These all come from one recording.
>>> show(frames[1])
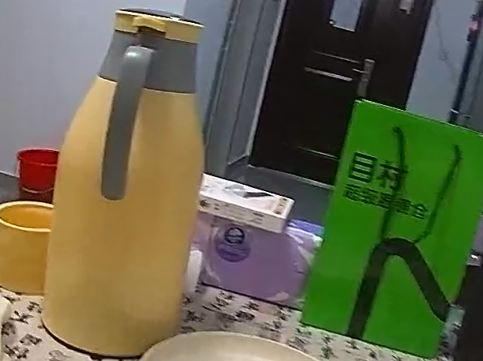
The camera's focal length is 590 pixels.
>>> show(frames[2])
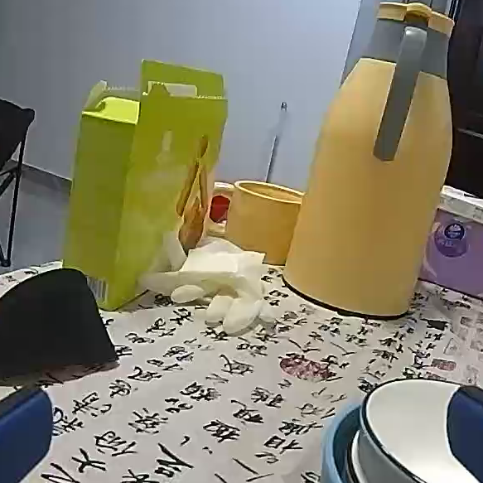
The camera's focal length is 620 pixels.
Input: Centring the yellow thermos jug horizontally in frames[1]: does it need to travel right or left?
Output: Right
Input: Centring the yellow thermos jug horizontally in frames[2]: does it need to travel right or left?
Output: Left
